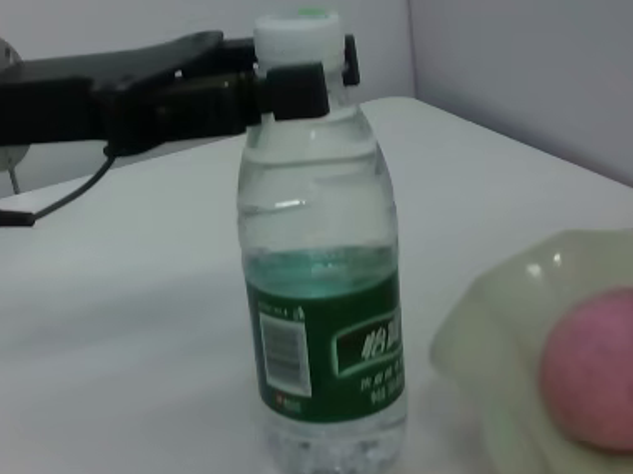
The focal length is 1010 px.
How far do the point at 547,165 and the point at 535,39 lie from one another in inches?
4.13

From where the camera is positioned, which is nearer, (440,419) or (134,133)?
(134,133)

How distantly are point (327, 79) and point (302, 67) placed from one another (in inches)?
0.53

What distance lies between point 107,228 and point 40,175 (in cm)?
15.1

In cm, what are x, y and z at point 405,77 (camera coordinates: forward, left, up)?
(93.2, -8.2, 14.8)

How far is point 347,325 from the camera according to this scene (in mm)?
374

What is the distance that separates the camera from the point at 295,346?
377 millimetres

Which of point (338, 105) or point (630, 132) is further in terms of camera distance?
point (630, 132)

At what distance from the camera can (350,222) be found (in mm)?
365

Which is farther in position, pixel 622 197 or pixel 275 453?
pixel 622 197

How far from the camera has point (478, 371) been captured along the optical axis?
0.393 meters

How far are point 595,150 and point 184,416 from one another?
14.63 inches

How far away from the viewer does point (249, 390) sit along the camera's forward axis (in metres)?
0.475

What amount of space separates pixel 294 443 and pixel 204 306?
16.9cm

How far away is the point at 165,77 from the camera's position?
1.159 feet

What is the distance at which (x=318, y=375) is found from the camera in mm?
380

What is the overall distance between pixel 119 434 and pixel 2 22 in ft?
1.422

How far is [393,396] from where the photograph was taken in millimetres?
402

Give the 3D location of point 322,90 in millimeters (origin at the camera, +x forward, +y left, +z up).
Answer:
(342, -2, 50)

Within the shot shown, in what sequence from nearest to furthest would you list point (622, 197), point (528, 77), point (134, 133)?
1. point (134, 133)
2. point (622, 197)
3. point (528, 77)

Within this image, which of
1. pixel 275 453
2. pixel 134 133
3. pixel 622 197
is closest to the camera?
pixel 134 133

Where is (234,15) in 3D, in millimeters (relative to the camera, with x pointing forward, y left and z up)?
(843, 69, 187)

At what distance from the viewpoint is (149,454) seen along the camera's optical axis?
437mm
